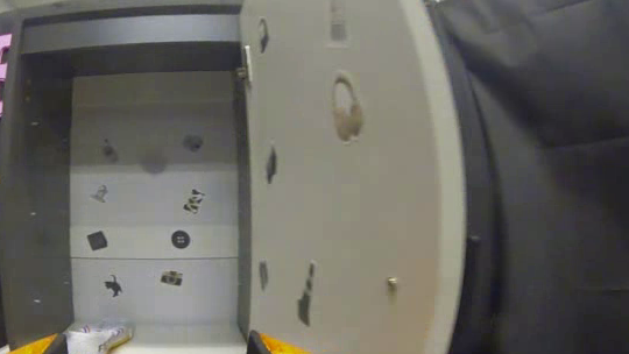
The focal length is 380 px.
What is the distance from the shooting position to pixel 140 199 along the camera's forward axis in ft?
2.257

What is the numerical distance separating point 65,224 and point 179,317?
317 mm

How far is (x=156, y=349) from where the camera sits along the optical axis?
1.740ft

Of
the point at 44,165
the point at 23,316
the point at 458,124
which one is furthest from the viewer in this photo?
the point at 458,124

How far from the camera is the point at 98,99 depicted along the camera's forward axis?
0.685 metres

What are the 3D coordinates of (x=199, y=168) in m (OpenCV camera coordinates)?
(-0.228, -0.021, 0.738)

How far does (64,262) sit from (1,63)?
595 millimetres

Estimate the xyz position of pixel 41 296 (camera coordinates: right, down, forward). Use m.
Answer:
(-0.405, 0.219, 0.451)

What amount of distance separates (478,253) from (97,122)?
957mm

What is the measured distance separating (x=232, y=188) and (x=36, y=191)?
383 mm

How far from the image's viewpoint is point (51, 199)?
0.535 meters

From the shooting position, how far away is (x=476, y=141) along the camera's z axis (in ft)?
3.093

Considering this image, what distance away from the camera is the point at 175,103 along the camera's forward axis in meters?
0.740

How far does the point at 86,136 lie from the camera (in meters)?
0.666

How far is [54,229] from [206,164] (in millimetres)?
334

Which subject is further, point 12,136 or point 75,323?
point 75,323

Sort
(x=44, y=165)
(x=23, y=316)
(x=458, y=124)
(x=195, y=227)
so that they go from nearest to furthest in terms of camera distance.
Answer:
(x=23, y=316)
(x=44, y=165)
(x=195, y=227)
(x=458, y=124)

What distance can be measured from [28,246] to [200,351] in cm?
33.9

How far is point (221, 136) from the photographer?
763mm

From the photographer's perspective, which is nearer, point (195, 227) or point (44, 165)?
point (44, 165)

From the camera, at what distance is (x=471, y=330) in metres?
0.863

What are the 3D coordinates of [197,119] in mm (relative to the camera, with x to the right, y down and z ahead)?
(-235, -138, 751)
